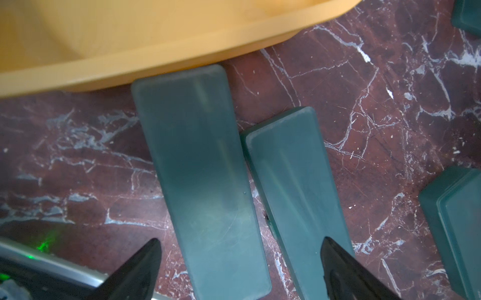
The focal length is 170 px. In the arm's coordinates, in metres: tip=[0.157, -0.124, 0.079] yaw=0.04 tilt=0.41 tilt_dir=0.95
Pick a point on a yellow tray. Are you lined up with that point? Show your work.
Yellow tray: at (74, 45)
Spot straight below the gripper: (225, 205)
Error right in the image ≈ -0.106 m
Error up in the image ≈ 0.118 m
Image right, in the arm's axes = (cos(yaw), sin(yaw)) = (cos(0.04), sin(0.04)) = (0.999, 0.040)
Image up, in the arm's axes = (-sin(yaw), cos(yaw)) = (-0.040, 0.999)
Move = error right × image right + error up × image up = -0.106 × (0.999, 0.040) + 0.118 × (-0.040, 0.999) = (-0.111, 0.114) m
New position = tip + move = (0.157, -0.124) + (-0.111, 0.114) = (0.046, -0.010) m
Distance to move = √((-0.111)² + 0.114²) = 0.159 m
Lined up (within 0.02 m)? 0.159 ≥ 0.02, so no
